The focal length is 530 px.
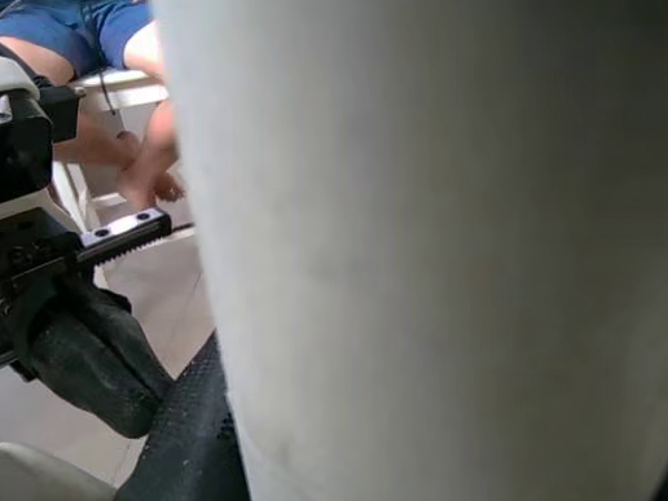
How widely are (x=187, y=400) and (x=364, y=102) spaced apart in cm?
4.7

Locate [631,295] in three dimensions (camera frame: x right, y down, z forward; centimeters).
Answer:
(2.7, 0.4, 4.7)

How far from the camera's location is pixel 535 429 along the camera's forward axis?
0.176ft

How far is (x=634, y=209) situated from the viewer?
0.143 feet

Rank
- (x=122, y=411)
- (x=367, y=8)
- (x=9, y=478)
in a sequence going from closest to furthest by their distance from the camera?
(x=367, y=8) → (x=122, y=411) → (x=9, y=478)

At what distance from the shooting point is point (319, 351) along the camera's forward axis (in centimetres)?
5.2

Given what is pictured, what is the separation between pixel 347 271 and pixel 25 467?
1.116 ft

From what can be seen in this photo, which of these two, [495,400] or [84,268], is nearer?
[495,400]

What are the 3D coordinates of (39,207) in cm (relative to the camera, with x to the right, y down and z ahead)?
(-10.8, -1.6, 19.6)

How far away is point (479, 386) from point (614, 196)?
0.86 inches

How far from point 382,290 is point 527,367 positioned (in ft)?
0.05

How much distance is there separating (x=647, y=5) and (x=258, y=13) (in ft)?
0.09

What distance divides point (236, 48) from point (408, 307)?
0.03 meters

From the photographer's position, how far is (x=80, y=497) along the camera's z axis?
0.31 metres

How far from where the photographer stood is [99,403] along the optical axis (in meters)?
0.17

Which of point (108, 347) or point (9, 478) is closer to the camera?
point (108, 347)

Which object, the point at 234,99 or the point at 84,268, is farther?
the point at 84,268

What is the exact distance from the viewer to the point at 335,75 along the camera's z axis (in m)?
0.04

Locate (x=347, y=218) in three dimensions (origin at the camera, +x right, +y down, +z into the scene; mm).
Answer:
(1, -3, 46)

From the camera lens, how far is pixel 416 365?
0.05 metres

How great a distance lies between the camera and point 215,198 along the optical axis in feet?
0.17

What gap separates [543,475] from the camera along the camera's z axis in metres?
0.06

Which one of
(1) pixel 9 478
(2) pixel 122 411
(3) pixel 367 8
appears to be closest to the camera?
(3) pixel 367 8
